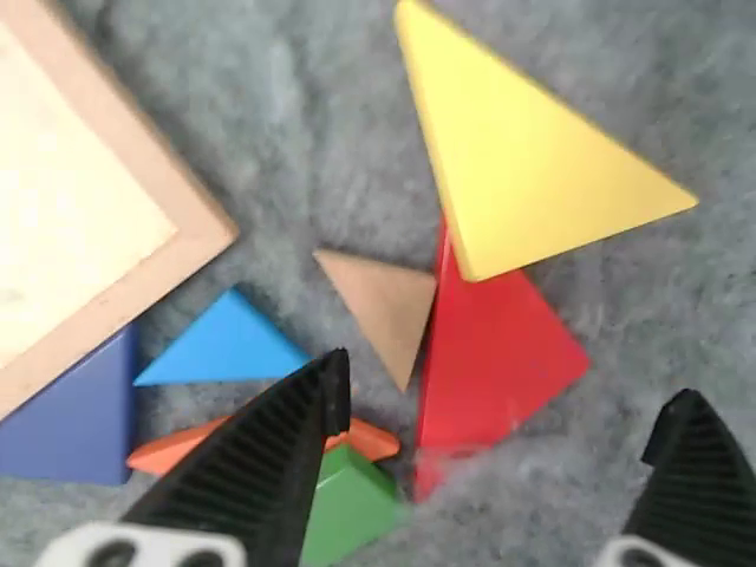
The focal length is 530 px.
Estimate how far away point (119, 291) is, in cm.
13.5
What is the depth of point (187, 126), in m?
0.135
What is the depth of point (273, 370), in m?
0.147
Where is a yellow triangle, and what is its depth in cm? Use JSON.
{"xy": [520, 165], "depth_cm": 13.8}
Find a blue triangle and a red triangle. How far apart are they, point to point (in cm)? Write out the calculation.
Blue triangle: at (226, 343), depth ≈ 14.3 cm
Red triangle: at (490, 356), depth ≈ 15.5 cm
Offset in the image plane ≈ 7.3 cm
Depth offset = 15.5 − 14.3 = 1.2 cm
Total distance = √(offset in the image plane² + depth offset²) = √(7.3² + 1.2²) = 7.4 cm
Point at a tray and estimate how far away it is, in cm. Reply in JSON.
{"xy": [178, 201], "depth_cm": 13.2}
